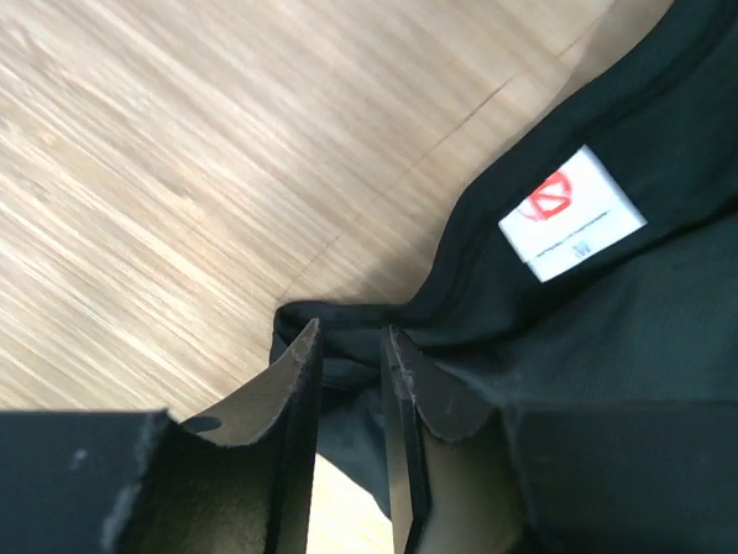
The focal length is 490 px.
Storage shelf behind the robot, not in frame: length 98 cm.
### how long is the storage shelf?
The storage shelf is 98 cm long.

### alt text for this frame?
Gripper over dark fabric on wood surface

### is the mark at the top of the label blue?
No, it's red.

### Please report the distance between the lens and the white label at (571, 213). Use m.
About 0.13 m from the camera.

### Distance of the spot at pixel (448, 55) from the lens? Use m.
Approximately 0.13 m.

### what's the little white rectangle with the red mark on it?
It looks like a label on the dark fabric.

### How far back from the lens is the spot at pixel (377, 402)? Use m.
That's 0.18 m.

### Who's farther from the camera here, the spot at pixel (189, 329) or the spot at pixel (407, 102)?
That's the spot at pixel (189, 329).

